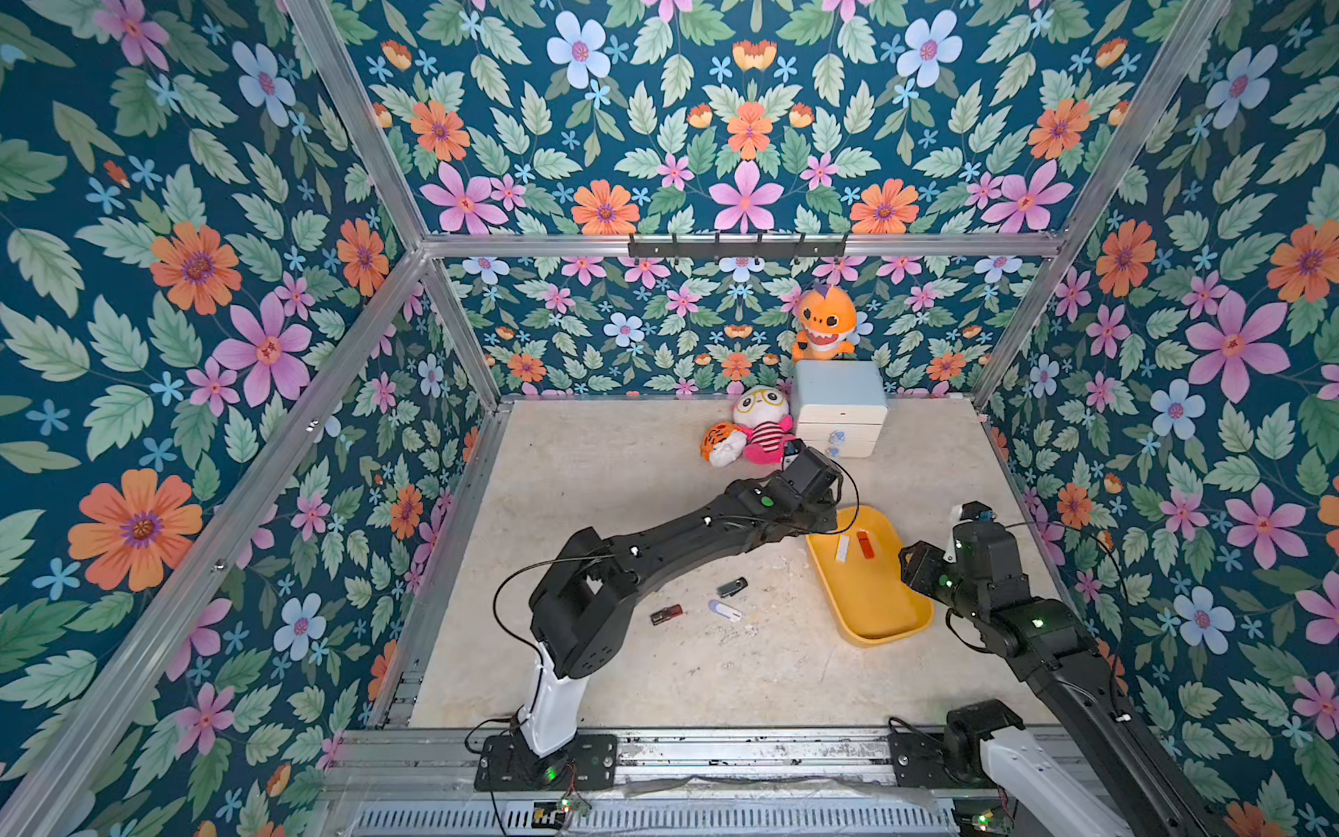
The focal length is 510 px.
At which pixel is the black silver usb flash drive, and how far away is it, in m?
(730, 589), 0.921 m
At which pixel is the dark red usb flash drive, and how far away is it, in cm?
(664, 615), 89.1 cm
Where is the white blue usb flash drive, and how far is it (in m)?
(720, 609), 0.897 m
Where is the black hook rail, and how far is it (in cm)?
(636, 250), 93.9 cm
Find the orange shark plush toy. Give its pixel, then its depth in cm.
(826, 321), 98.5 cm
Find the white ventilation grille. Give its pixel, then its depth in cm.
(360, 819), 71.3 cm
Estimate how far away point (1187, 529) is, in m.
0.741
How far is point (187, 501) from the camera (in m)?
0.557
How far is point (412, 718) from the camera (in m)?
0.808
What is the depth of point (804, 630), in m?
0.881
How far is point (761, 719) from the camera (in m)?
0.795
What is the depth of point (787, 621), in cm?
89.4
